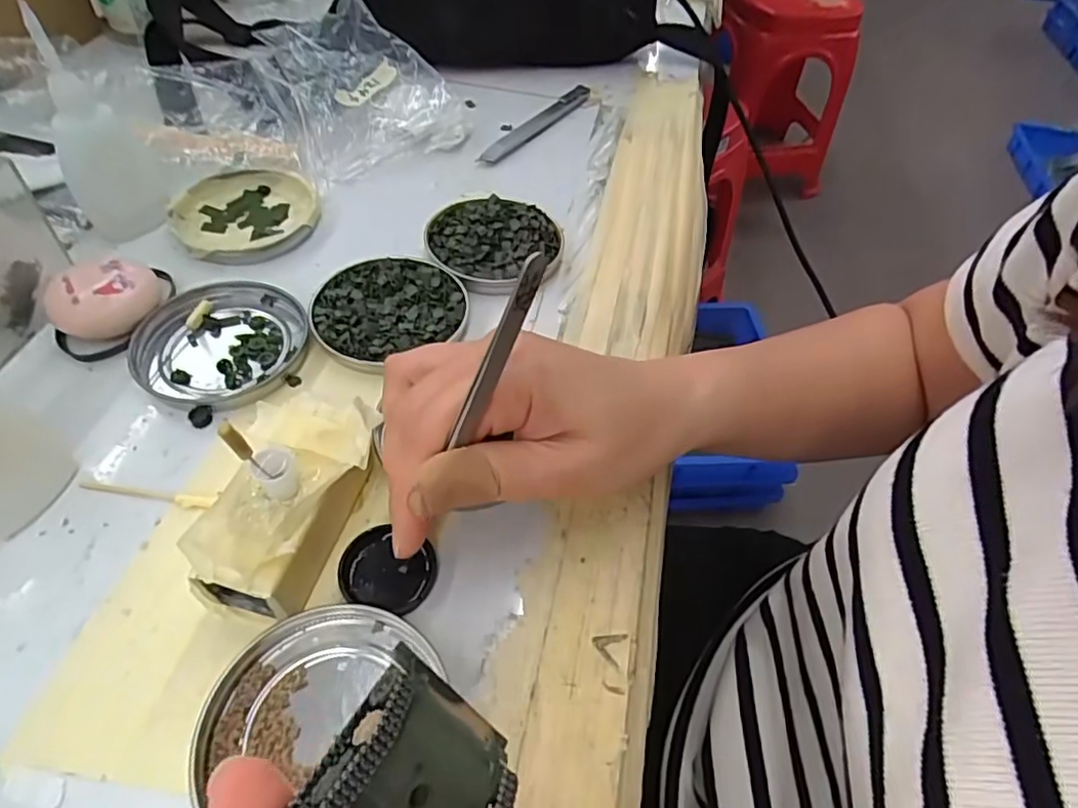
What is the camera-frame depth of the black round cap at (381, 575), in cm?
24.0
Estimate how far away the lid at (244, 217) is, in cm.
36.5
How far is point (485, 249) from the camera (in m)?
0.355
